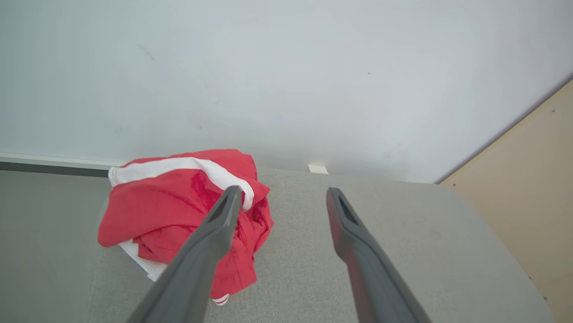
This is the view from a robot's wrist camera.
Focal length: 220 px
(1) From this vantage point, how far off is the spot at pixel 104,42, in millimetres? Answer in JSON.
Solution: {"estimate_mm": 355}
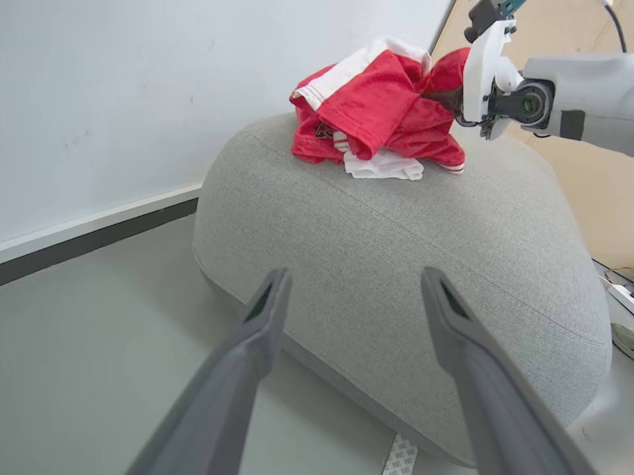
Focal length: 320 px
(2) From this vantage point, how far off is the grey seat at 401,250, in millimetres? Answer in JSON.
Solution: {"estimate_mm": 338}
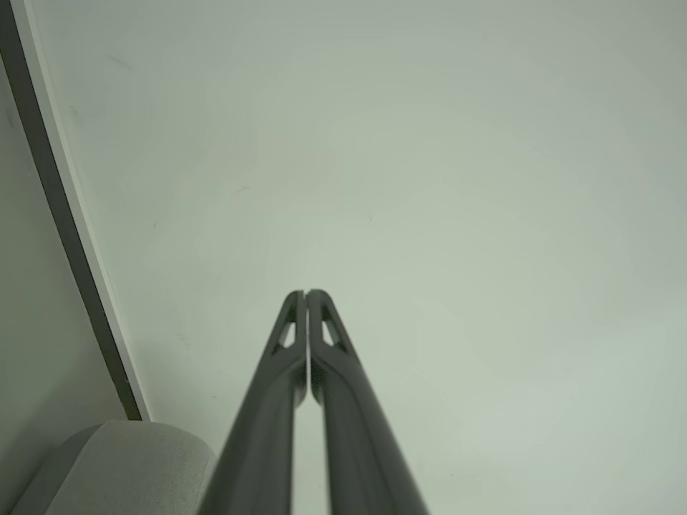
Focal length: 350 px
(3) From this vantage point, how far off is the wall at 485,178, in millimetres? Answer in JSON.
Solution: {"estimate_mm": 647}
